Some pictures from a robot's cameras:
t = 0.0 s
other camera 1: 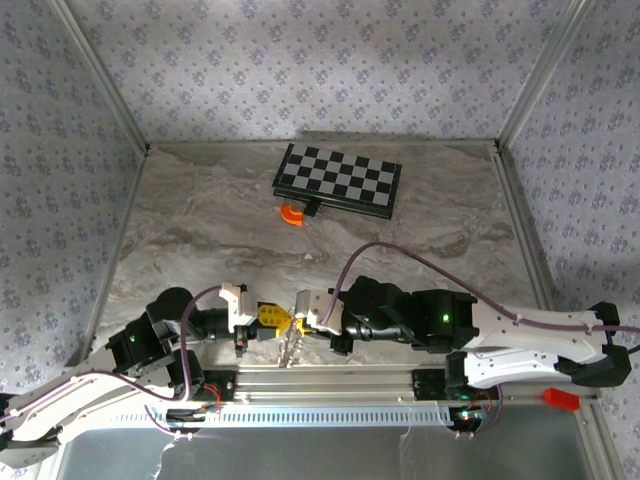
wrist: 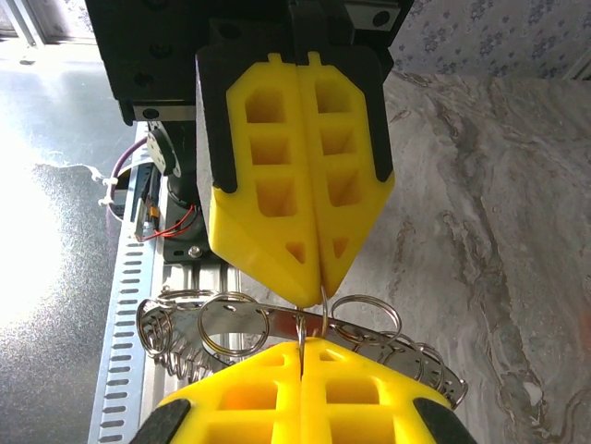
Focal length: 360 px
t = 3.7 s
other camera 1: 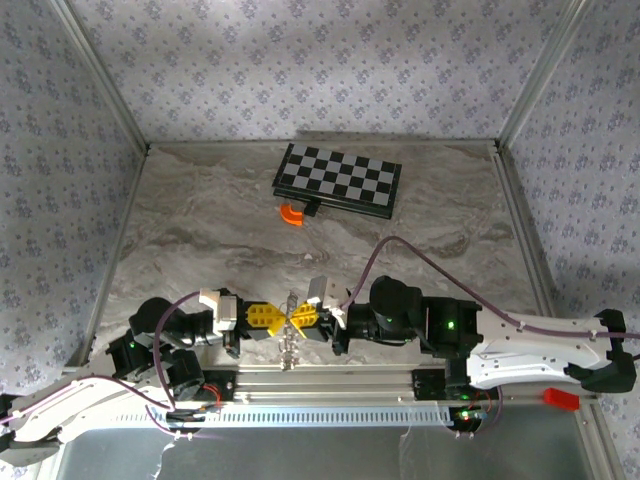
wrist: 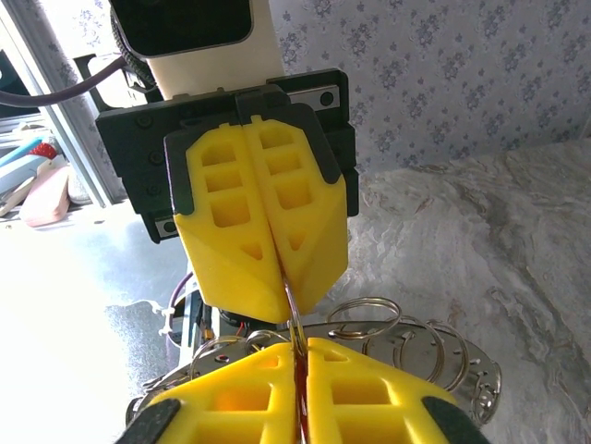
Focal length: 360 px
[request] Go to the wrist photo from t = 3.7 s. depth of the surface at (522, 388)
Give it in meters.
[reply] Approx. 0.370 m.
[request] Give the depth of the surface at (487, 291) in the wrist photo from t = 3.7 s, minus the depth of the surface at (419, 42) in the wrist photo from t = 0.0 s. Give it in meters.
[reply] -0.195 m.
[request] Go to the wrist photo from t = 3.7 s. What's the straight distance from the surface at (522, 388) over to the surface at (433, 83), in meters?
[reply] Approx. 0.509 m.
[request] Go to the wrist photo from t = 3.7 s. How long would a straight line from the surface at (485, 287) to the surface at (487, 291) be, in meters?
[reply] Approx. 0.008 m.
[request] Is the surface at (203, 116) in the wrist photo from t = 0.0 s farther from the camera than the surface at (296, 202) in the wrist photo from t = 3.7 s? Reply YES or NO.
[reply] NO.
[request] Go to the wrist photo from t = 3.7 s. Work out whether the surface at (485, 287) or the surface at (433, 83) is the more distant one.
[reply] The surface at (433, 83).
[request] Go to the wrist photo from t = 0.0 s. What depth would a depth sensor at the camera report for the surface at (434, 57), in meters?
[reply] Approx. 0.689 m.
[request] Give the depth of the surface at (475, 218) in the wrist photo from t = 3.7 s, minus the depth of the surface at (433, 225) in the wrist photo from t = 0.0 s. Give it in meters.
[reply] 0.103 m.
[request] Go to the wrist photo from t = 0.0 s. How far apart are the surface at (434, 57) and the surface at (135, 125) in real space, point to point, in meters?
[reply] Approx. 0.556 m.
